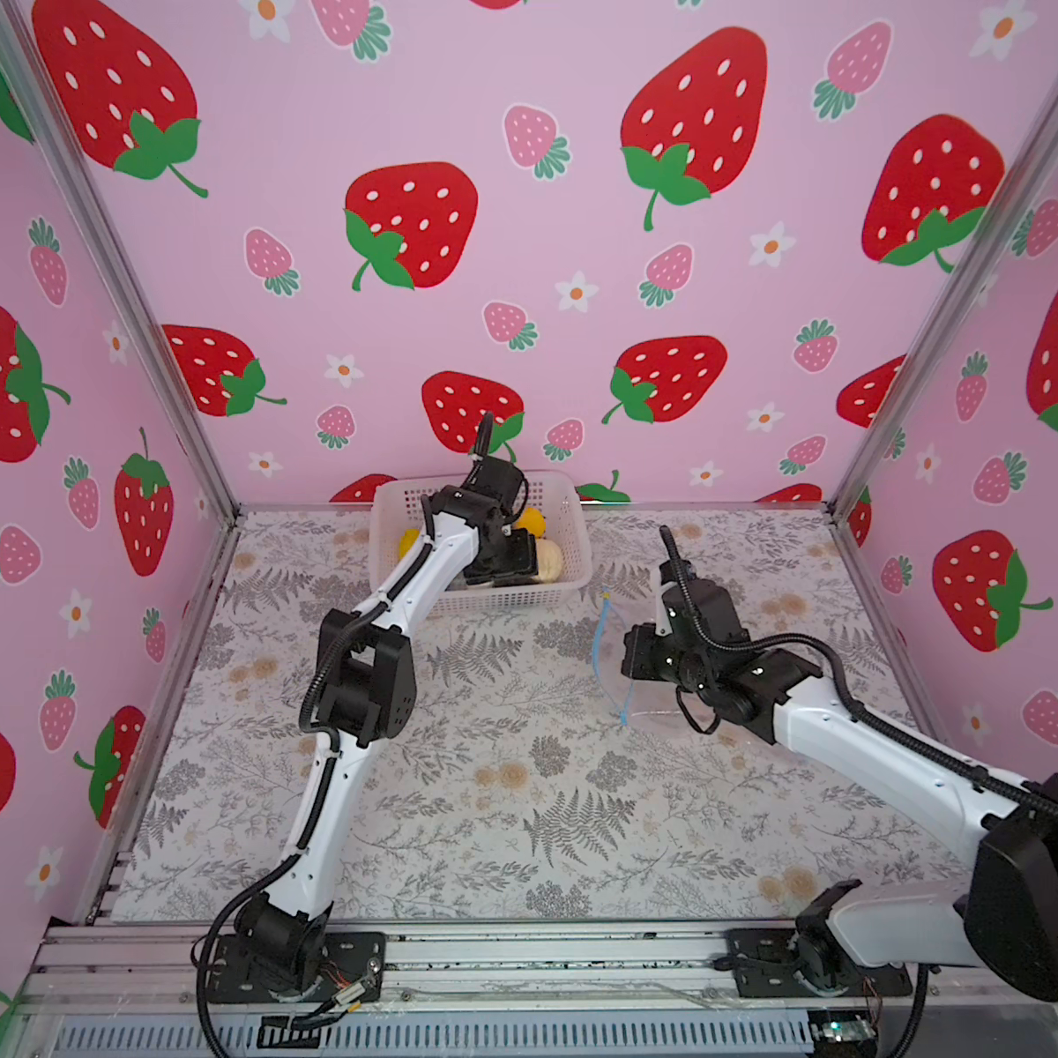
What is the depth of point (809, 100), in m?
0.773
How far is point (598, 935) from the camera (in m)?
0.790
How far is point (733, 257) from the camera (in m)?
0.921
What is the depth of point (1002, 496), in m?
0.871
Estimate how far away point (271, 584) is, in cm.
112.7
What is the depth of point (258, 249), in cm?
90.6
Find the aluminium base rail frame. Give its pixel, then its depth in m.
(96, 989), 0.744 m
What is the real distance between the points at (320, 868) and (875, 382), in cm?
110.1
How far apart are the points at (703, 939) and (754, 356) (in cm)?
85.5
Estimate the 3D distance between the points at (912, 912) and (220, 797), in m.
0.814
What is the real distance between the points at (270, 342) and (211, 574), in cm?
45.1
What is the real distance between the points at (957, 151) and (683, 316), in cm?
37.2
